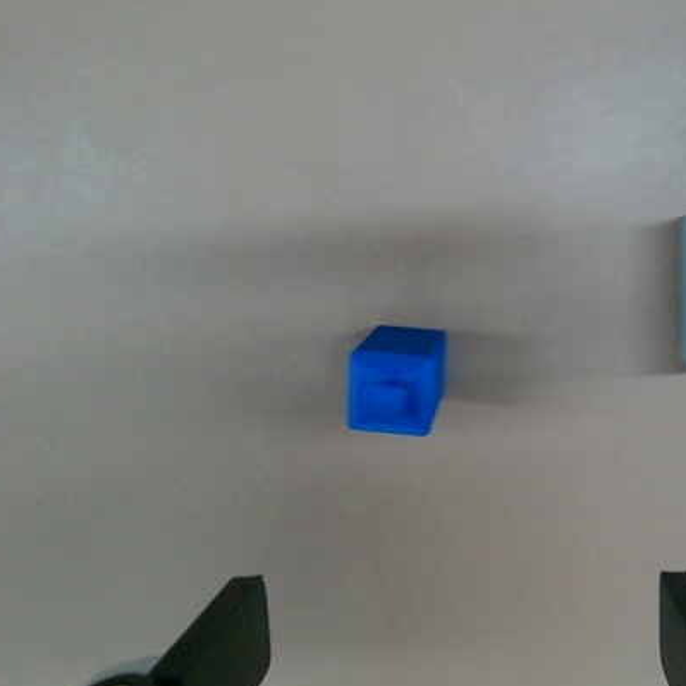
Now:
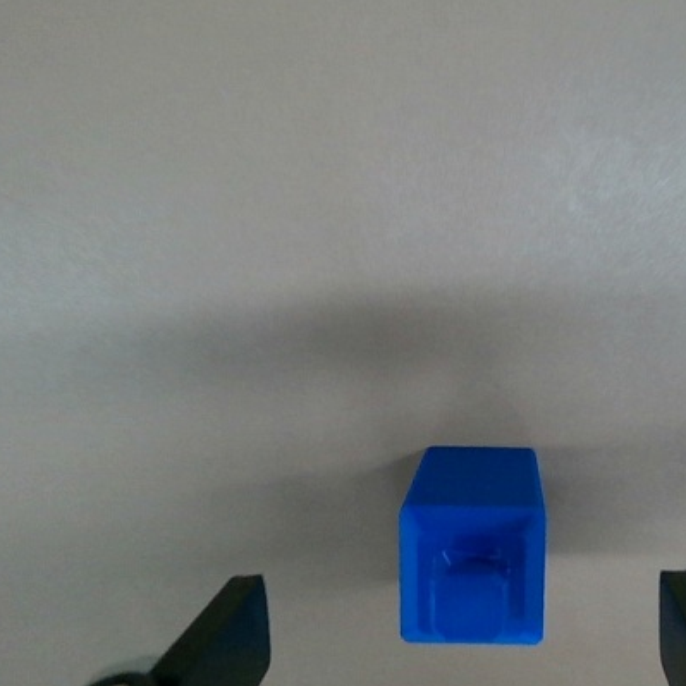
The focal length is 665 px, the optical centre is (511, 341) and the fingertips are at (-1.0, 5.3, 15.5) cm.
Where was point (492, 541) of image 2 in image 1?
[401, 374]
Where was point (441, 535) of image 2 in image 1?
[372, 370]
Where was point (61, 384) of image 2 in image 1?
[144, 268]
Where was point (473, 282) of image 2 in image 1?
[413, 220]
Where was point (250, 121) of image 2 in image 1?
[275, 100]
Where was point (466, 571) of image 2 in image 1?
[383, 387]
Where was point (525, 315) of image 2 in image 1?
[445, 244]
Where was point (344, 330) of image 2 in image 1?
[327, 246]
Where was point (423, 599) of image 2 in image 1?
[358, 402]
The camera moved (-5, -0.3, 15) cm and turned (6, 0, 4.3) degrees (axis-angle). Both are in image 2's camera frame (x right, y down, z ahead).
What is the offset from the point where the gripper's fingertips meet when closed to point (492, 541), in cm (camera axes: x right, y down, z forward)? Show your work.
Same point in image 1: (401, 374)
Lens distortion: small
With the camera's turn undone = (401, 374) rotated by (-6, 0, -4.3) degrees = (405, 453)
Parallax in y = 453 - 541 = -88 px
Pixels from centre = 453 - 341 = 112 px
Depth = (focal length * move down - pixels from centre * move ahead) / parallax = (665 * (-0.3) - 112 * 15) / (-88) = (-199.5 - 1680) / (-88) = -1879.5 / (-88) = 21.4 cm
Right of the camera = (x - centre x) * depth / focal length = (492 - 511) * 21.4 / 665 = -0.6 cm
Down from the camera = (y - centre y) * depth / focal length = (541 - 341) * 21.4 / 665 = 6.4 cm
From the fingertips = (right, down, depth) - fingertips = (-0.6, 6.4, 21.4) - (-1.0, 5.3, 15.5) = (0.4, 1.1, 5.9) cm
Between the fingers? no
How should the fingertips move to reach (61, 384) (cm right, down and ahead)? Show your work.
Same point in image 1: (144, 268)
Lens distortion: small
With the camera's turn undone = (144, 268) rotated by (-6, 0, -4.3) degrees = (144, 365)
Parallax in x = 144 - 61 = 83 px
Pixels from centre = 144 - 511 = -367 px
Depth = (focal length * move right - pixels from centre * move ahead) / parallax = (665 * (-5) - (-367) * 15) / 83 = (-3325 - (-5505)) / 83 = 2180 / 83 = 26.3 cm
Right of the camera ≈ -18.0 cm
Down from the camera ≈ 1.7 cm
From the fingertips = (right, down, depth) - fingertips = (-18.0, 1.7, 26.3) - (-1.0, 5.3, 15.5) = (-17.0, -3.6, 10.8) cm
Between the fingers? no
